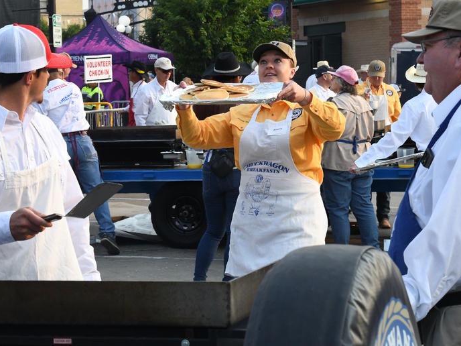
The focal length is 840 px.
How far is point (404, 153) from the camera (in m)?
8.258
